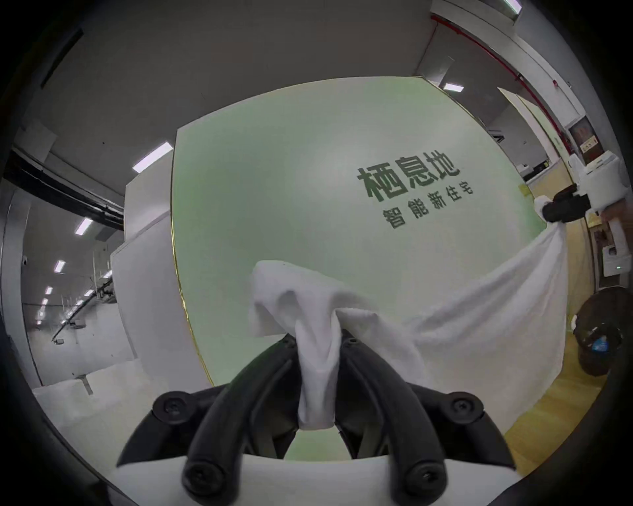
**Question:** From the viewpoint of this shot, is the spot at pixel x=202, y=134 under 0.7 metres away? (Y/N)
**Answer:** Y

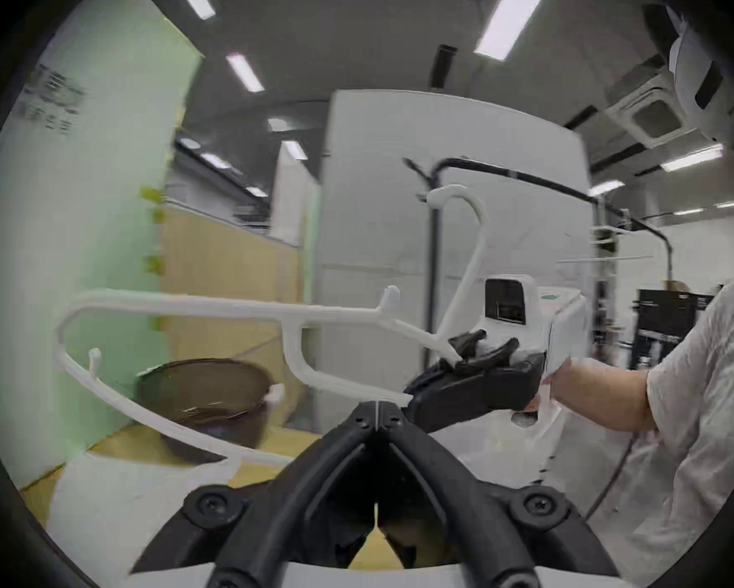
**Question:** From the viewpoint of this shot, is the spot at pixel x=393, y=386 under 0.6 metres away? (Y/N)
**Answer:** N

